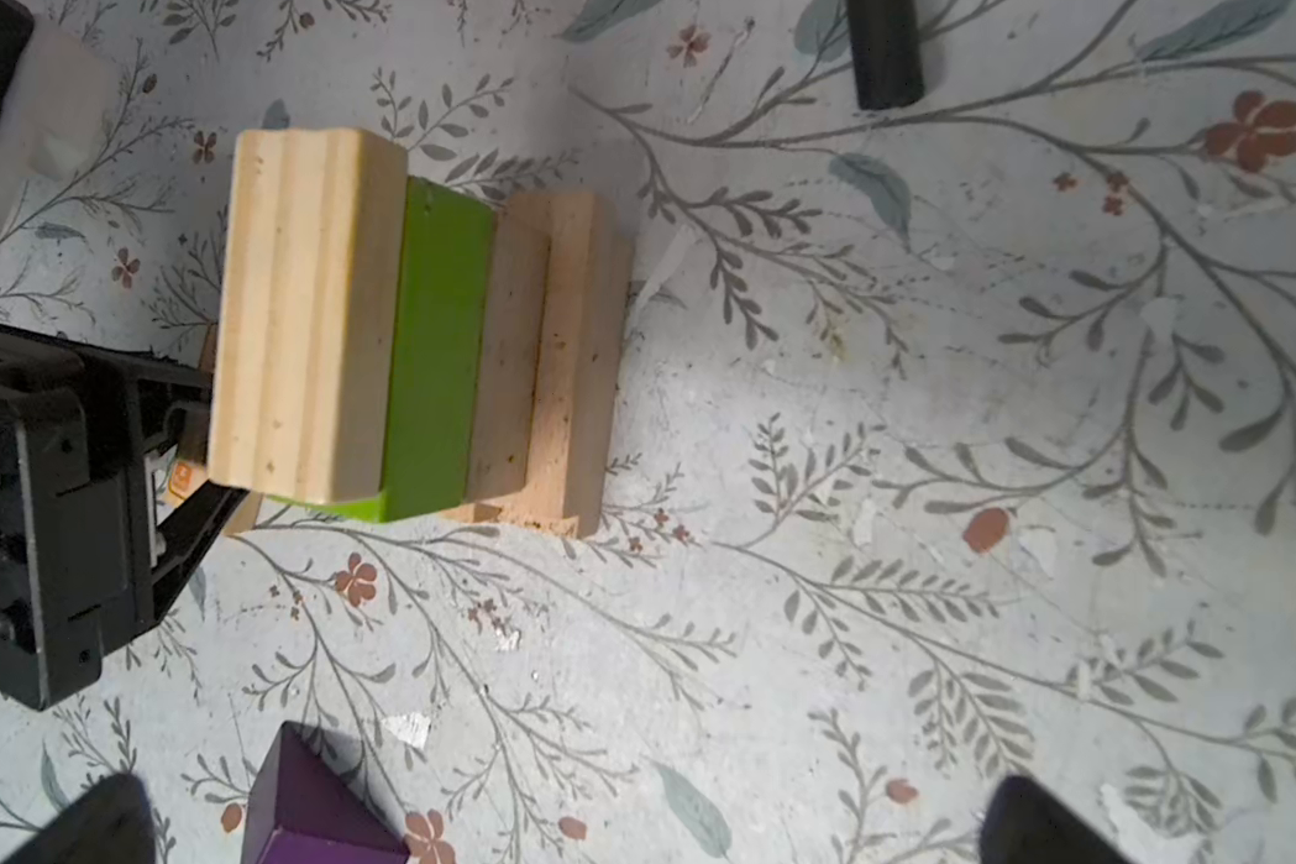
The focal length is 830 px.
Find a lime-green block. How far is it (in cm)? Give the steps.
Location: (451, 228)
Endpoints: (387, 520), (474, 201)
Apparent size = √((474 − 387)² + (520 − 201)²) = 331 px
Physical size ≈ 6.0 cm
Distance = focal length × physical size / apparent size = 830 × 6.0 / 331 = 15.0 cm
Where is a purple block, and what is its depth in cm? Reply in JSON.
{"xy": [319, 851], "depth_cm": 23.5}
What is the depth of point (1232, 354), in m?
0.170
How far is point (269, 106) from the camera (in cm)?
28.4
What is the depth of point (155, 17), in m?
0.310
